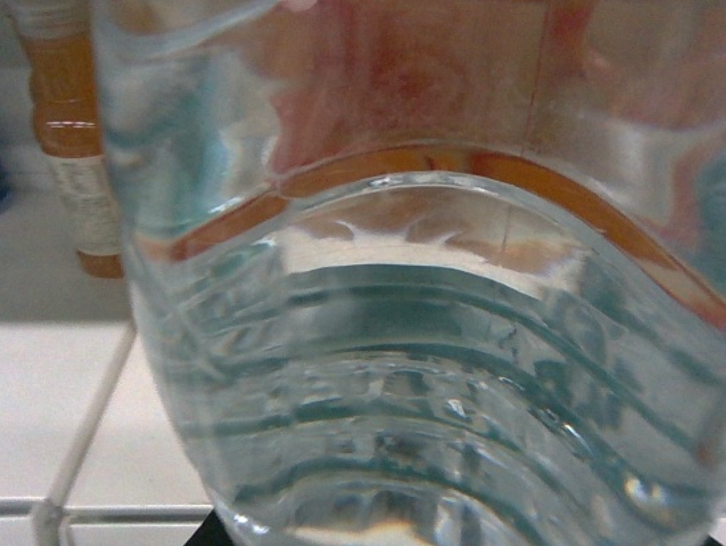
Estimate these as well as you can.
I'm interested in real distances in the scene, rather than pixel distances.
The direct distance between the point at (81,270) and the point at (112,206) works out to 80 mm.
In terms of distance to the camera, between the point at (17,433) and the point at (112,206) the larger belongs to the point at (112,206).
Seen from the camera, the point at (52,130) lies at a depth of 359 mm.
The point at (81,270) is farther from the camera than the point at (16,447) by 136 mm.
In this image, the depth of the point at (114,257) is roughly 415 mm.
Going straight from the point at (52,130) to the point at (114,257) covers 102 mm.
